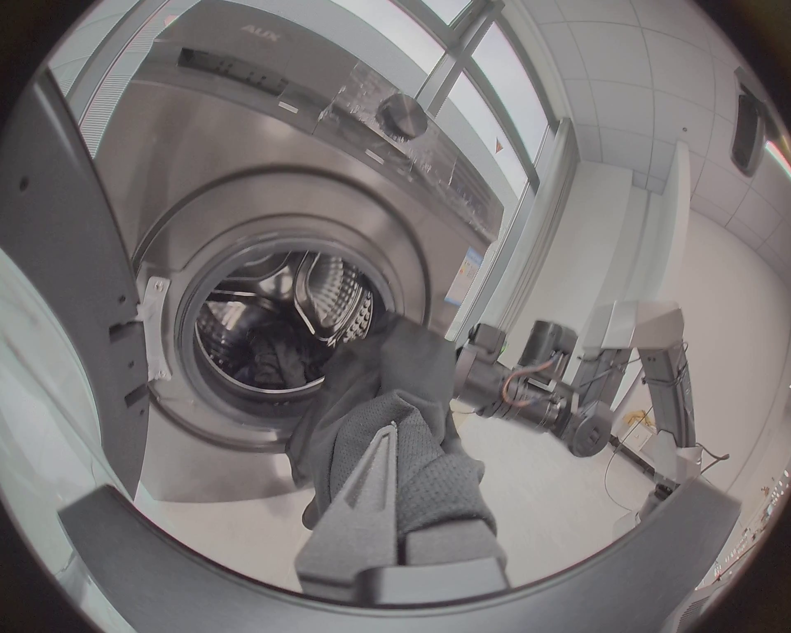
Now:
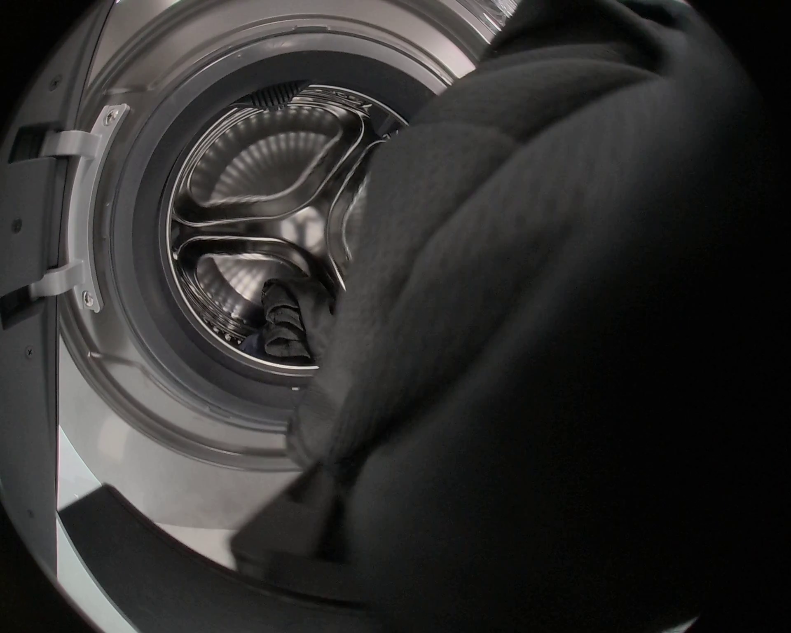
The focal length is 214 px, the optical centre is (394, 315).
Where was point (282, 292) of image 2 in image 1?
[264, 342]
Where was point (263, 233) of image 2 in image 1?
[245, 289]
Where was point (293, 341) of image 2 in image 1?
[273, 374]
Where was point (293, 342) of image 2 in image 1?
[273, 374]
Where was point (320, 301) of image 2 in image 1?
[289, 346]
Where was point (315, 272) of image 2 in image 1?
[283, 312]
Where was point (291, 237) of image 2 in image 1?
[267, 288]
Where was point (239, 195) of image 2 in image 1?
hidden
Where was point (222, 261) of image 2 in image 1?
[214, 305]
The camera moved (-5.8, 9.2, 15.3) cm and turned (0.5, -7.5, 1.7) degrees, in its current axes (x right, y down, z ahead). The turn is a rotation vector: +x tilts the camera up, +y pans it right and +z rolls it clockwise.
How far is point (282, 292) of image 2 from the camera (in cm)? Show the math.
In image 1: (264, 342)
Lens distortion: too large to triangulate
Estimated depth ≈ 26.1 cm
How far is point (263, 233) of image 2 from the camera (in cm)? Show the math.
In image 1: (245, 289)
Lens distortion: too large to triangulate
Estimated depth ≈ 32.5 cm
